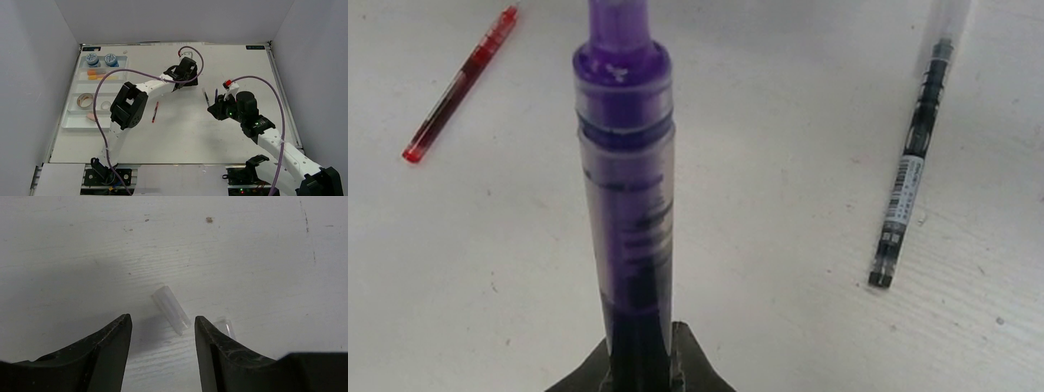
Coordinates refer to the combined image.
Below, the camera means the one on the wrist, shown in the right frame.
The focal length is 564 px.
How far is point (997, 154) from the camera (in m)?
0.238
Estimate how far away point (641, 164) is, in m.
0.060
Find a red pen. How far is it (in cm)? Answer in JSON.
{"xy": [457, 81], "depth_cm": 34.6}
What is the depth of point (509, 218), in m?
0.324
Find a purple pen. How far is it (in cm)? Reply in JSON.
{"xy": [624, 206], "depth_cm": 6.5}
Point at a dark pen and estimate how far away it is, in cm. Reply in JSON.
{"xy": [915, 162], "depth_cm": 24.1}
